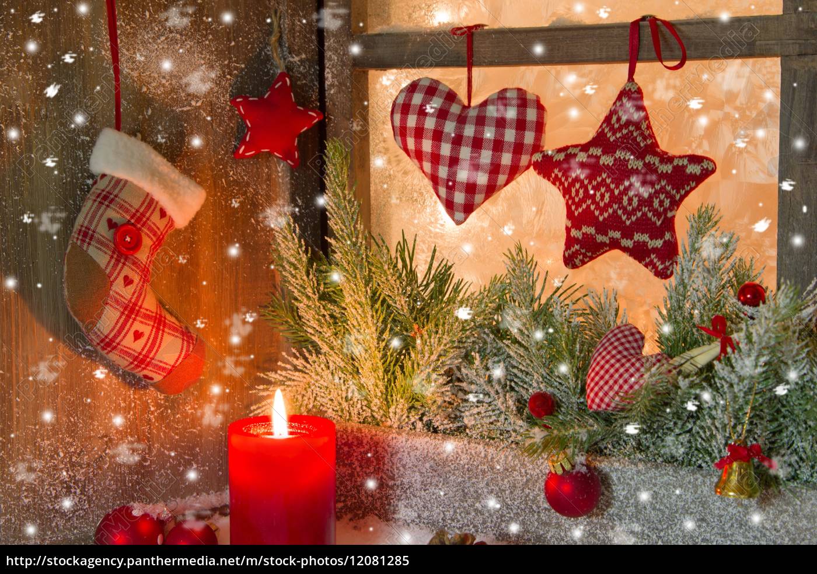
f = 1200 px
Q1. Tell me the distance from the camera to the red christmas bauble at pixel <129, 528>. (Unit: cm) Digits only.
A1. 77.2

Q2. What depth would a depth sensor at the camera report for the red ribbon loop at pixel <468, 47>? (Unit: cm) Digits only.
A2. 86.9

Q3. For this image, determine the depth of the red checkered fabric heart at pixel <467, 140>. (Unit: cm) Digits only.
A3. 85.3

